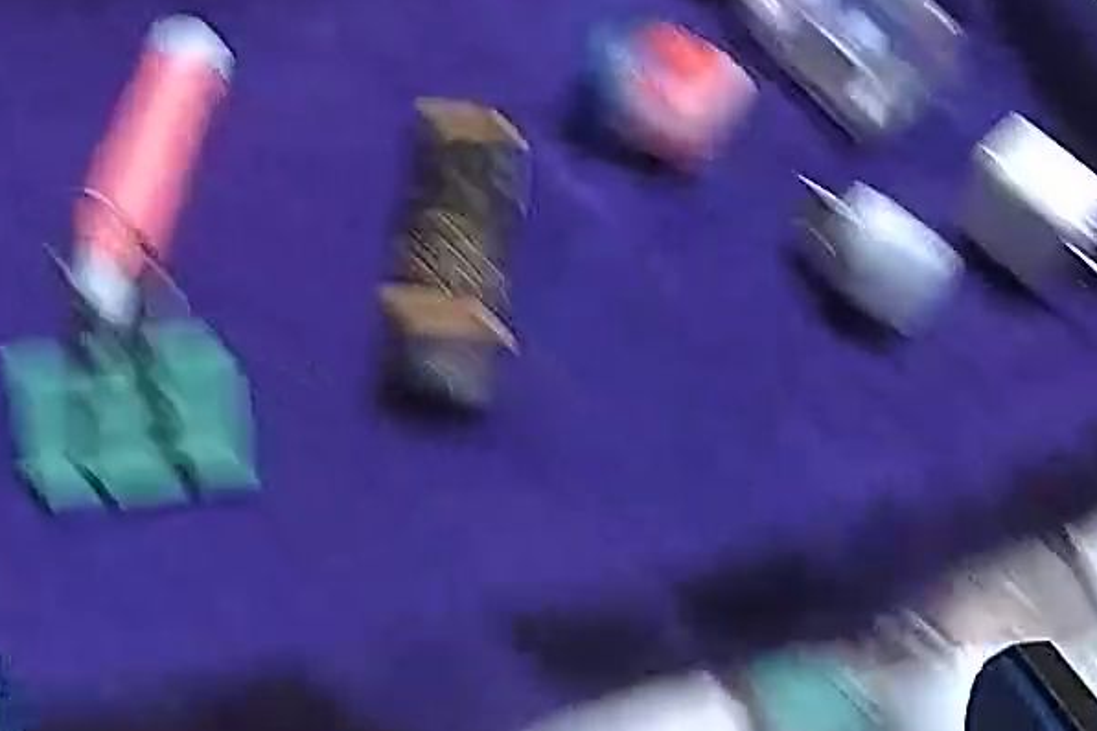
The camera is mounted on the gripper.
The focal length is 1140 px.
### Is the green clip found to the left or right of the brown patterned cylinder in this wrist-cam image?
left

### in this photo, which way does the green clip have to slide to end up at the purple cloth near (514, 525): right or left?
right

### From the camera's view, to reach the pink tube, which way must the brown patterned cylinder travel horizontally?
left

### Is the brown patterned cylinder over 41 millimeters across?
no

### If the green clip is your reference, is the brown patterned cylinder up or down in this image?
up

